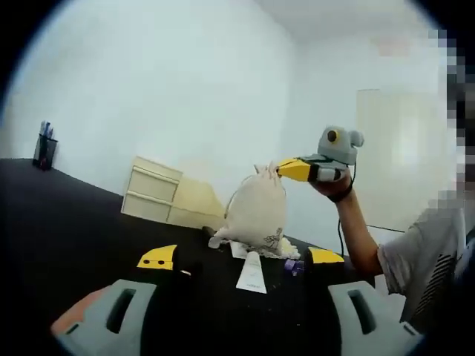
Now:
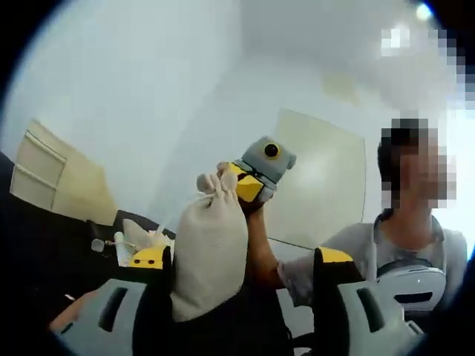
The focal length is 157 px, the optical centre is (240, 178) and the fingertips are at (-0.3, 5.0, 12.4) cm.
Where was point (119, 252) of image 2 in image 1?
[233, 247]
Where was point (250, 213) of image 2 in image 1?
[339, 199]
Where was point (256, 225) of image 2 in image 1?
[349, 210]
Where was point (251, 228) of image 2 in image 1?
[345, 214]
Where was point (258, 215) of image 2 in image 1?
[351, 200]
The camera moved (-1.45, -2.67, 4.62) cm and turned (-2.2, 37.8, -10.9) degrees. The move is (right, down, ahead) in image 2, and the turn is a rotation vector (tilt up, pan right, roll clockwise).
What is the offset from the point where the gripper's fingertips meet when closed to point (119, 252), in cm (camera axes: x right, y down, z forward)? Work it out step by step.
Match in image 1: (233, 247)
Lens distortion: too large to triangulate
Depth by eye ≈ 21.3 cm
Right of the camera ≈ -23.5 cm
Down from the camera ≈ 14.5 cm
Offset = (right, down, depth) - fingertips = (-23.5, 14.5, 21.3) - (-0.3, 5.0, 12.4) = (-23.2, 9.5, 8.9) cm
If I closed now, would that point be between the fingertips? no
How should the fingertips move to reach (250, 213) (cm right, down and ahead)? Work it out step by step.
Match in image 1: (339, 199)
Lens distortion: too large to triangulate
Depth by eye ≈ 32.6 cm
Right of the camera = (x - centre x) · depth / focal length = (250 - 240) · 32.6 / 157 = 2.1 cm
Down from the camera = (y - centre y) · depth / focal length = (213 - 178) · 32.6 / 157 = 7.3 cm
Offset = (right, down, depth) - fingertips = (2.1, 7.3, 32.6) - (-0.3, 5.0, 12.4) = (2.4, 2.3, 20.2) cm
If I closed now, would that point be between the fingertips? no
